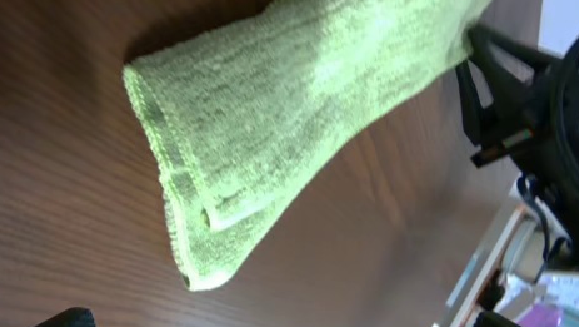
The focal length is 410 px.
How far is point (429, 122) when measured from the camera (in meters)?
0.397

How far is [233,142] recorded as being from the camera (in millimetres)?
162

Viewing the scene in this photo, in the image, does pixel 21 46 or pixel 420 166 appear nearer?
pixel 21 46

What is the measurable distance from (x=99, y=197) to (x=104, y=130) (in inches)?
1.13

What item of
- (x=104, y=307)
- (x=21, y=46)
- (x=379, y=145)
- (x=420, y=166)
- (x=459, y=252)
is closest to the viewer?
(x=21, y=46)

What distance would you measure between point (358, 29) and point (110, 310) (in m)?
0.185

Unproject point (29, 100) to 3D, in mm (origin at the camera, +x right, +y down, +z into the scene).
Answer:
(-86, -21, 132)

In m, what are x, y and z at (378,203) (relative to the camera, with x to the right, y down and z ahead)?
(0.082, 0.038, 0.380)

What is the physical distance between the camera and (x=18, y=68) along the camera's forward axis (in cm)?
12.6

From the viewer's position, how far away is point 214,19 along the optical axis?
17.4 cm

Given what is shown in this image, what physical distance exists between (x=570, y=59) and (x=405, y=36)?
140 millimetres

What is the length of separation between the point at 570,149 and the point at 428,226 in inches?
10.38

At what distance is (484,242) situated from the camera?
3.061 ft

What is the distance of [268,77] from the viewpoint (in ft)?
0.553

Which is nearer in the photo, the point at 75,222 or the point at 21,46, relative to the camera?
the point at 21,46

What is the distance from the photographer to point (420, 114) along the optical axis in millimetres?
375

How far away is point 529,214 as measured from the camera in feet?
4.201

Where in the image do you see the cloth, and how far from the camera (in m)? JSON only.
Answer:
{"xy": [300, 98], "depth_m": 0.192}
